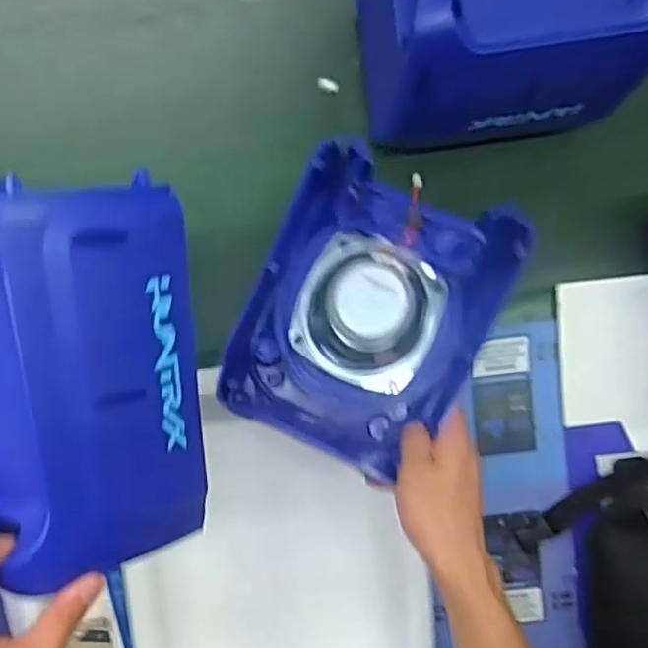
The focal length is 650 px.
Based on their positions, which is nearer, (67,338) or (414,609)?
(67,338)

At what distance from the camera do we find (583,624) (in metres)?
0.648

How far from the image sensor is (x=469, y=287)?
52.7 cm

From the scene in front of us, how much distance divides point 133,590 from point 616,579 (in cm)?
47.3

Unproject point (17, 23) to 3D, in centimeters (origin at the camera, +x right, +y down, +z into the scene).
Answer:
(-30.7, -28.6, 69.1)

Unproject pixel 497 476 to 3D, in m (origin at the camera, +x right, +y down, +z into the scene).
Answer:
(0.185, 0.169, 0.698)

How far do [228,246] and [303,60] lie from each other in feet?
0.610

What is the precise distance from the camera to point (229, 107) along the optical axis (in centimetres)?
69.5

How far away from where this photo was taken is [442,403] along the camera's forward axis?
0.524 m

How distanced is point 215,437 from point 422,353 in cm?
23.6

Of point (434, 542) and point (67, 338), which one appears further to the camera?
point (434, 542)

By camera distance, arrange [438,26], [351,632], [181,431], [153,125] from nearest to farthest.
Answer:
1. [181,431]
2. [438,26]
3. [351,632]
4. [153,125]

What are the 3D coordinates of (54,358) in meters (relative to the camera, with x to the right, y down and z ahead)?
(-0.135, 0.019, 0.315)

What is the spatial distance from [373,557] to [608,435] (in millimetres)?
278

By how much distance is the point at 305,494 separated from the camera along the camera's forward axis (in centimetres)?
63.2

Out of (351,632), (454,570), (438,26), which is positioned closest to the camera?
(454,570)

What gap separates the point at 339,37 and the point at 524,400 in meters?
0.400

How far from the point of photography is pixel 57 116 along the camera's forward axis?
701mm

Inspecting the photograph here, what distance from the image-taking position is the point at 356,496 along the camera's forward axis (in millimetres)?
620

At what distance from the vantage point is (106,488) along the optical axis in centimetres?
34.6

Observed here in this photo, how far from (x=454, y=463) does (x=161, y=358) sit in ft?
0.730

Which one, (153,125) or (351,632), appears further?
(153,125)

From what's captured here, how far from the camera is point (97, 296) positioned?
0.331m
